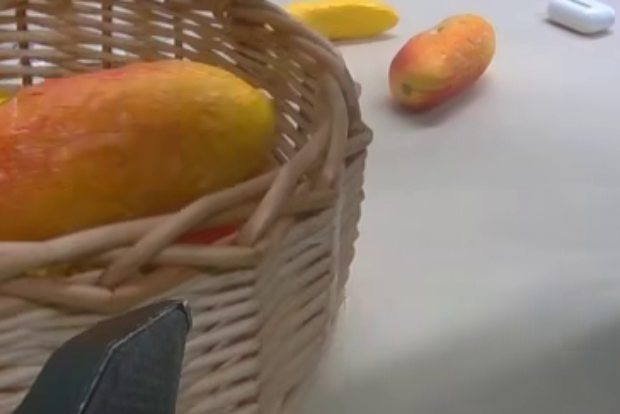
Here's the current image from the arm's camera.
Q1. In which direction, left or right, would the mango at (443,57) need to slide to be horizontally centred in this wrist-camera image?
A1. Left.

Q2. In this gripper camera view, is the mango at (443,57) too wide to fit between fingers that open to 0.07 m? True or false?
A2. False.

